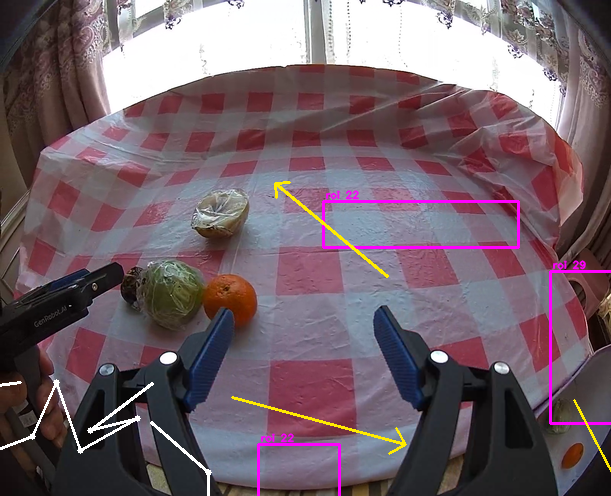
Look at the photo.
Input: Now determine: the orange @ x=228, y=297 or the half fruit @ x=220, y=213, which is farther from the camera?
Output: half fruit
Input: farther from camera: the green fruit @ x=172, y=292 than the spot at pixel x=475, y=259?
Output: no
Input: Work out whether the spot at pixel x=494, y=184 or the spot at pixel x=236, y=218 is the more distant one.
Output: spot at pixel x=494, y=184
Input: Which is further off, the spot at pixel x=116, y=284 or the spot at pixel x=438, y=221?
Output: spot at pixel x=438, y=221
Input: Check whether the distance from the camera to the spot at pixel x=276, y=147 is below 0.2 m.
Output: no
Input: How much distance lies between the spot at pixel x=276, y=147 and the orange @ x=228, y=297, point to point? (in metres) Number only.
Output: 0.361
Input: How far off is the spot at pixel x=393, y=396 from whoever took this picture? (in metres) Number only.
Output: 0.126
